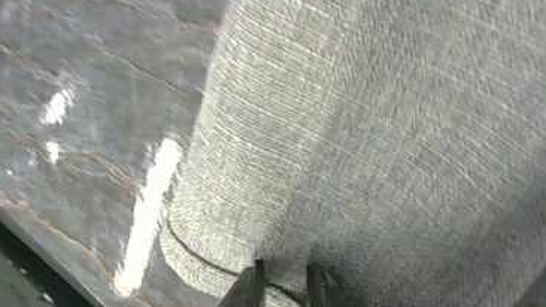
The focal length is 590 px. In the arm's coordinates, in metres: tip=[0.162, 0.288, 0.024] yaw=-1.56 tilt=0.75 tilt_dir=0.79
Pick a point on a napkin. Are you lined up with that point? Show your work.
Napkin: at (461, 82)
Where the gripper would land if it went straight down: (304, 269)
Gap right in the picture ≈ 0.037 m
Gap up in the picture ≈ 0.052 m
Picture right, in the arm's axes = (cos(yaw), sin(yaw)) = (cos(-1.56), sin(-1.56)) = (0.011, -1.000)
Picture up, in the arm's axes = (-sin(yaw), cos(yaw)) = (1.000, 0.011)
Move = gap right × picture right + gap up × picture up = 0.037 × (0.011, -1.000) + 0.052 × (1.000, 0.011) = (0.052, -0.036) m
Target = tip + move = (0.162, 0.288) + (0.052, -0.036) = (0.214, 0.252) m
Distance to move = √(0.052² + (-0.036)²) = 0.063 m
Lined up (within 0.02 m)? 0.063 ≥ 0.02, so no
